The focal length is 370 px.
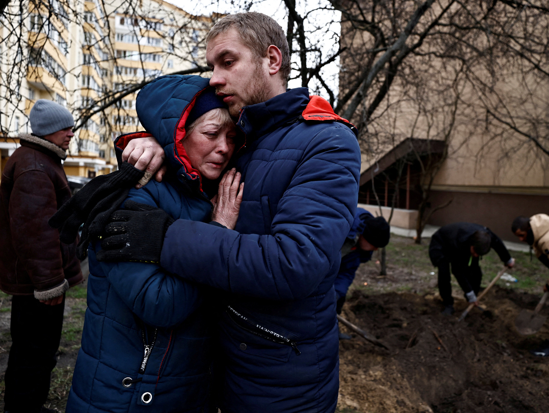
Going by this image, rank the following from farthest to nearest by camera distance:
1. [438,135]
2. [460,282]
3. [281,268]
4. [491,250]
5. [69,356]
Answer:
[438,135]
[491,250]
[460,282]
[69,356]
[281,268]

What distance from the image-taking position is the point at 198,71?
4738 millimetres

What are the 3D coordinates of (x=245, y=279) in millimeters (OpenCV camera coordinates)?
(-81, 202, 1039)

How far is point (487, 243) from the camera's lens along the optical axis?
5.35m

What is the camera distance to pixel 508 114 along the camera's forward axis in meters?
7.29

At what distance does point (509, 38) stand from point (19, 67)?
5.74 m

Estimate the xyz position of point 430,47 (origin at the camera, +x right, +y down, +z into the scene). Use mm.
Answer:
(2760, -2808, 6621)

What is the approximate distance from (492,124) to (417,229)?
3.80m

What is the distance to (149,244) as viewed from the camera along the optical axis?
1100 mm

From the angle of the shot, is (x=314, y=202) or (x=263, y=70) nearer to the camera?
(x=314, y=202)

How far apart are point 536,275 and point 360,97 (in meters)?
6.30

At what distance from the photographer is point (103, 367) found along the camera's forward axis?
4.06 ft

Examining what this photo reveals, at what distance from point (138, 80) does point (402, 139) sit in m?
9.18

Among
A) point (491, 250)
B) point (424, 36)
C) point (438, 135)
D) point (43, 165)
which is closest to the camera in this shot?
point (43, 165)

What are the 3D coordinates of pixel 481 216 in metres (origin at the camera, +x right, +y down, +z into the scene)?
(6.47, 0.30, 11.70)

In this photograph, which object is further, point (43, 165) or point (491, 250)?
point (491, 250)

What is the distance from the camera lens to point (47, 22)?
12.8ft

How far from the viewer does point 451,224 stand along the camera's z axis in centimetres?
600

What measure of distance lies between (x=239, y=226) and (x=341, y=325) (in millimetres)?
4232

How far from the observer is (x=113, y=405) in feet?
3.97

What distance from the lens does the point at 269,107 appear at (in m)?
1.36

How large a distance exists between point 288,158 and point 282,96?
27 cm

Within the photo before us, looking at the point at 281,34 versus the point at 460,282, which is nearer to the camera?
the point at 281,34
